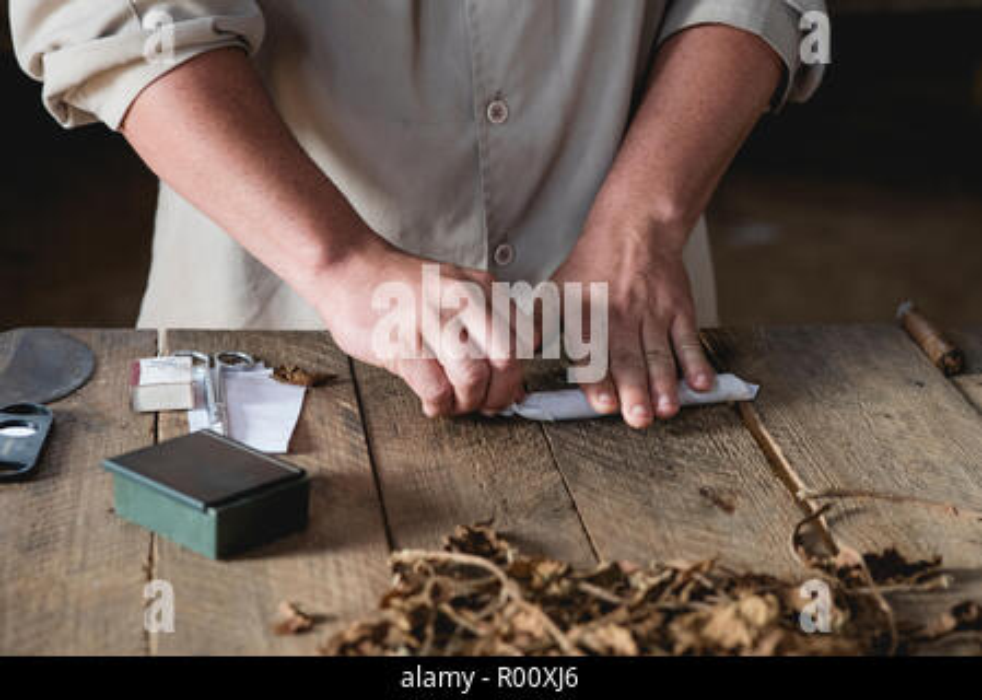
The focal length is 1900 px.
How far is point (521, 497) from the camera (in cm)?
120.5
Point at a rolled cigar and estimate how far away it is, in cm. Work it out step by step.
Location: (930, 340)
Opposite edges: (899, 307), (959, 372)
Size in the image = √((959 − 899)² + (372 − 307)²) = 88 px
Actual size ≈ 6.7 cm
Distance = focal length × actual size ÷ size in the image = 1900 × 6.7 ÷ 88 = 144.7 cm
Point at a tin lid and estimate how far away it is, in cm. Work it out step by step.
Location: (204, 469)
Opposite edges: (103, 464), (305, 473)
Size in the image = √((305 − 103)² + (473 − 464)²) = 202 px
Actual size ≈ 12.1 cm
Distance = focal length × actual size ÷ size in the image = 1900 × 12.1 ÷ 202 = 113.8 cm
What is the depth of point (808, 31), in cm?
157.5
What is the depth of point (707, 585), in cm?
110.0
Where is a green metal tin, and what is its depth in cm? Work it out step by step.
Location: (211, 493)
Opposite edges: (114, 482), (307, 506)
Size in the image = √((307 − 114)² + (506 − 482)²) = 194 px
Actual size ≈ 11.5 cm
Distance = focal length × actual size ÷ size in the image = 1900 × 11.5 ÷ 194 = 112.6 cm
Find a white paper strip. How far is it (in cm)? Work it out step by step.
Location: (585, 410)
Opposite edges: (501, 414), (757, 388)
Size in the image = √((757 − 501)² + (414 − 388)²) = 257 px
Actual size ≈ 17.8 cm
Distance = focal length × actual size ÷ size in the image = 1900 × 17.8 ÷ 257 = 131.6 cm
